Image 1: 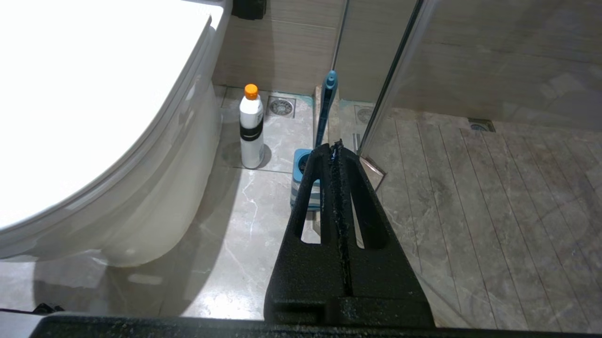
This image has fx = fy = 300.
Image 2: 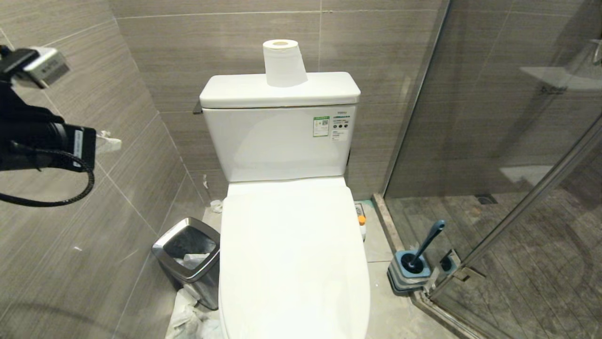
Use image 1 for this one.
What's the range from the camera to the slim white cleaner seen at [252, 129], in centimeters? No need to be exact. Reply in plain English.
79 centimetres.

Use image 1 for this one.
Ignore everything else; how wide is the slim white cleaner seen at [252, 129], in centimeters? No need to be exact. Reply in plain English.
6 centimetres, roughly.

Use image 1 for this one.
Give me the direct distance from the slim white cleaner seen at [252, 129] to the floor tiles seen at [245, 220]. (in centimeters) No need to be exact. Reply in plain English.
About 24 centimetres.

